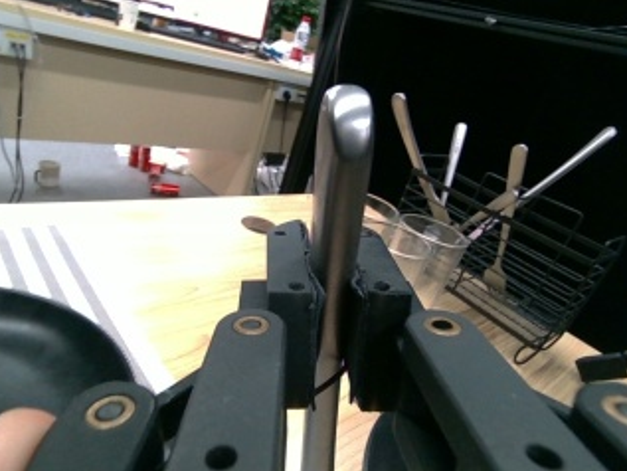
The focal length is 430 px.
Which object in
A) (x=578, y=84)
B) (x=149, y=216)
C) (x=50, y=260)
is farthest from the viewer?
(x=578, y=84)

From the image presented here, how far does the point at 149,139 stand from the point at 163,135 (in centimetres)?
5.9

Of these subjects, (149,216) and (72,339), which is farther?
(149,216)

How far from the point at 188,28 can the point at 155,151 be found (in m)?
0.743

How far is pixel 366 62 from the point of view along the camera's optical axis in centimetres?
153.9

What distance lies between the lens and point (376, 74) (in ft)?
5.056

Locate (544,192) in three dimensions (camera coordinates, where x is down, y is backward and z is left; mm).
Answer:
(-116, -1208, -624)

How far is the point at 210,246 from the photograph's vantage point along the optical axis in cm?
46.7

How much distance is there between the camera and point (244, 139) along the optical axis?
78.09 inches

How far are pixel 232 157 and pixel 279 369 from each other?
2193 millimetres

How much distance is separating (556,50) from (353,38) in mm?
639

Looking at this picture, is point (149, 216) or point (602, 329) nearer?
point (149, 216)

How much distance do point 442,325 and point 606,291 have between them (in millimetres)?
1258

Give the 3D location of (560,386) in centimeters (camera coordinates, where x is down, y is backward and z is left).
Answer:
(14.8, -43.7, -24.1)

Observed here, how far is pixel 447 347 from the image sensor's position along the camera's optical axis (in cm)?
7.0

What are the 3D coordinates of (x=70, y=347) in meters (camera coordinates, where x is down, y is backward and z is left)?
(0.071, -0.261, 0.155)

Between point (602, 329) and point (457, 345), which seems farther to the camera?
point (602, 329)

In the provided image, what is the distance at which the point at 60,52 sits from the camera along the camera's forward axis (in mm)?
1303

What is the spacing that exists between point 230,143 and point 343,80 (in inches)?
25.24

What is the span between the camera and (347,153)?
2.98 inches

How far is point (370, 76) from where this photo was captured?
155.2cm

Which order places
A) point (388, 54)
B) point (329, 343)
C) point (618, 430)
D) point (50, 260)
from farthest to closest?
1. point (388, 54)
2. point (50, 260)
3. point (329, 343)
4. point (618, 430)

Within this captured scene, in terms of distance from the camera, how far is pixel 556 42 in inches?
43.25
